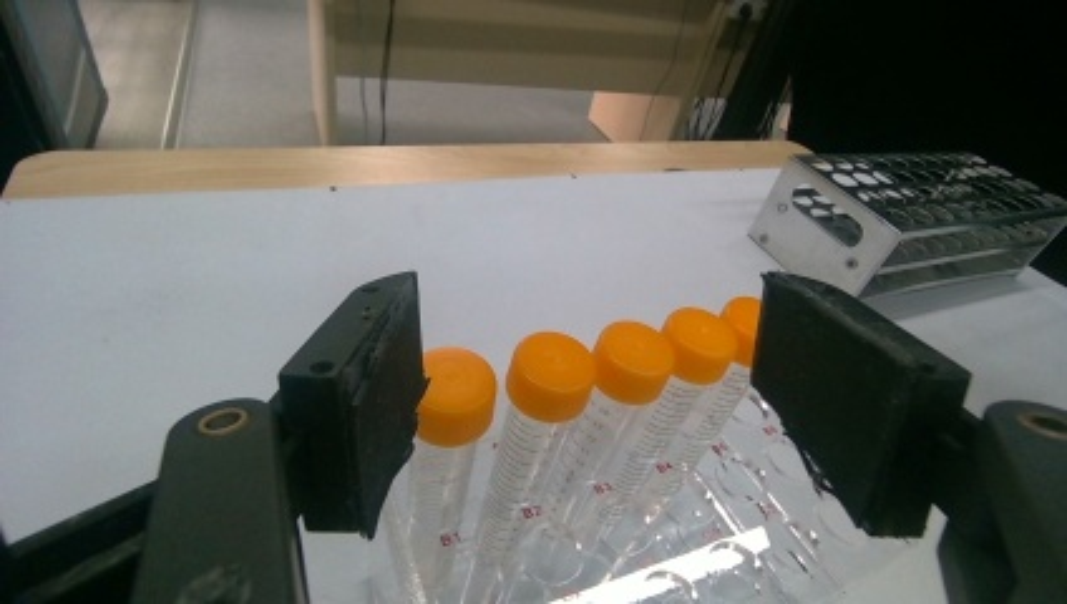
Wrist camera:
The orange cap at (549, 371) is roughly 19 mm across.
